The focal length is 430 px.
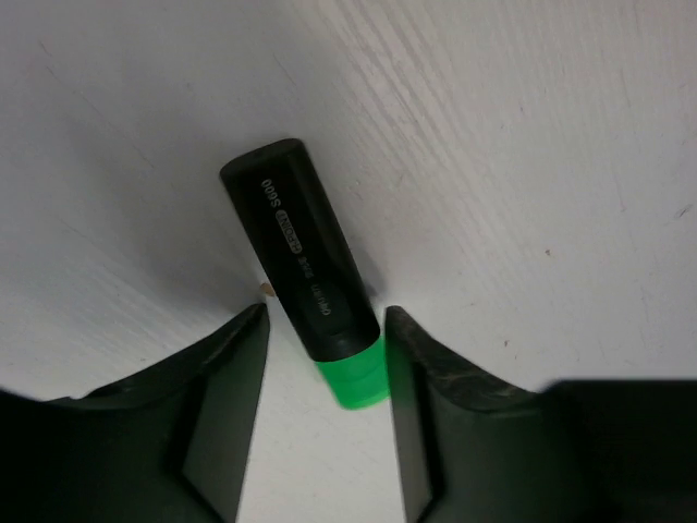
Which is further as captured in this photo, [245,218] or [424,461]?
[245,218]

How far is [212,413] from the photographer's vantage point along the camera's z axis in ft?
0.286

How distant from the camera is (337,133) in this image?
0.118 meters

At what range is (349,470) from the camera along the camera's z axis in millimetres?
222

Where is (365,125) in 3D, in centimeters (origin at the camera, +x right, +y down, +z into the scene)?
(0.7, -3.8, 11.8)

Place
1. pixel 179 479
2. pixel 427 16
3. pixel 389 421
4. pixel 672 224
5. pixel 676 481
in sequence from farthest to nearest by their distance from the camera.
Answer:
1. pixel 389 421
2. pixel 672 224
3. pixel 427 16
4. pixel 179 479
5. pixel 676 481

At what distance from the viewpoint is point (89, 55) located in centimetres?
9.7

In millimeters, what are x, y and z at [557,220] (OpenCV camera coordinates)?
(75, -16, 148)

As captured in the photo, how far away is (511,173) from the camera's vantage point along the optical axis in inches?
5.27

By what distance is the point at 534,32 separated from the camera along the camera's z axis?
11.0 cm

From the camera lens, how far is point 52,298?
133mm

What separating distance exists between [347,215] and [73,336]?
0.332ft

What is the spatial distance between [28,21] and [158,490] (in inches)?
3.94

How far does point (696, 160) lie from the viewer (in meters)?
0.142

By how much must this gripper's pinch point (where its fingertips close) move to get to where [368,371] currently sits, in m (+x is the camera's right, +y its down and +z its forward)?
(0.015, 0.020, 0.000)

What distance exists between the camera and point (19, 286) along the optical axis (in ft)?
0.422

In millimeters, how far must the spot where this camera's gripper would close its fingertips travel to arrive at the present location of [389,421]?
82

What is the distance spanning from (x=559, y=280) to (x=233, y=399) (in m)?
0.130

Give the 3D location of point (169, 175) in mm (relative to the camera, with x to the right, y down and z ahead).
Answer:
(-47, -25, 117)

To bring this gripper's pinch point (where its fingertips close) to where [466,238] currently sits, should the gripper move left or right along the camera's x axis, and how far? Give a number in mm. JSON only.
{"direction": "right", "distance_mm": 48}

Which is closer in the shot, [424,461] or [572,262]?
[424,461]

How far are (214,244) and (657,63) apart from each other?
0.139 m

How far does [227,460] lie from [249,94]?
89mm

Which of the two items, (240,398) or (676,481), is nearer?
(676,481)

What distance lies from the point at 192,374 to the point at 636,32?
141 mm

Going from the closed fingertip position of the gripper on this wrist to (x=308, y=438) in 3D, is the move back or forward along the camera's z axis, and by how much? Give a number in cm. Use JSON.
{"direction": "forward", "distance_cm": 5.0}

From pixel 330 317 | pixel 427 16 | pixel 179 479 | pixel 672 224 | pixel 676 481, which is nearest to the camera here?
pixel 676 481
